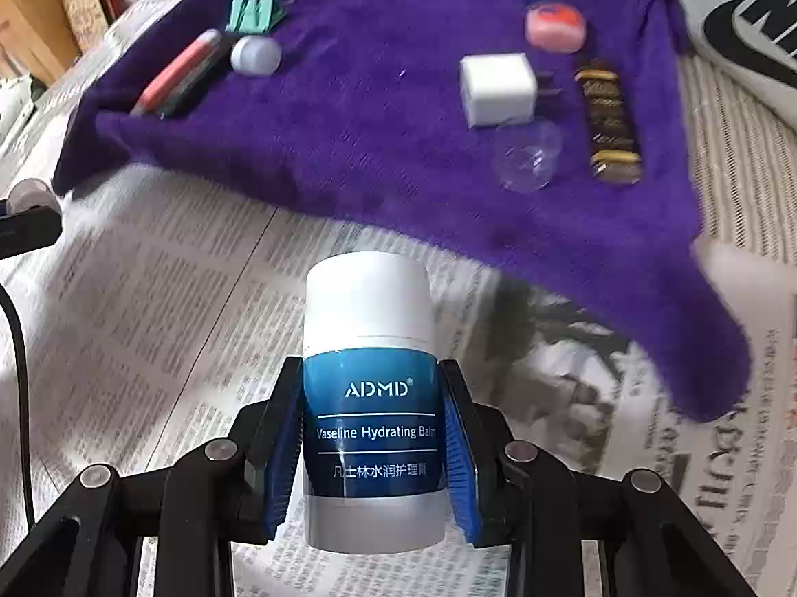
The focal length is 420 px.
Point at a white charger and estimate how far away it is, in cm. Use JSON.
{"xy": [501, 82], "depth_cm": 16.1}
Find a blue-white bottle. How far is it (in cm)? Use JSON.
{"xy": [375, 444], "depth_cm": 9.0}
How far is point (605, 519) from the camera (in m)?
0.061
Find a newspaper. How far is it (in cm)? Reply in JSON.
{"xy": [161, 314], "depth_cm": 17.6}
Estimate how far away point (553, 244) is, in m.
0.127
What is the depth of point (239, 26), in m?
0.263
